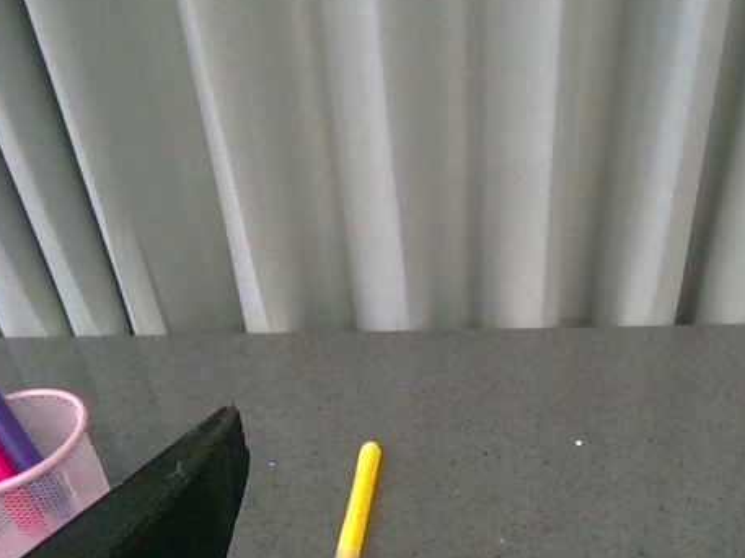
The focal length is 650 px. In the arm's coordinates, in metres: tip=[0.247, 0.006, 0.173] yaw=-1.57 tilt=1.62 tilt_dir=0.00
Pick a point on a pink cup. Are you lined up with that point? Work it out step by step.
Pink cup: pixel (17, 478)
Going straight down, the gripper lands: below the picture
Error right in the picture ≈ -0.244 m
Error up in the picture ≈ 0.179 m
Picture right, in the arm's axes = (cos(yaw), sin(yaw)) = (cos(-1.57), sin(-1.57)) = (0.001, -1.000)
Picture up, in the arm's axes = (-sin(yaw), cos(yaw)) = (1.000, 0.001)
Move = error right · picture right + error up · picture up = -0.244 · (0.001, -1.000) + 0.179 · (1.000, 0.001) = (0.179, 0.244) m
Target = tip + move = (0.247, 0.006) + (0.179, 0.244) = (0.426, 0.250) m
Distance to move = √(0.179² + 0.244²) = 0.303 m
Lined up (within 0.02 m)? 0.303 ≥ 0.02, so no
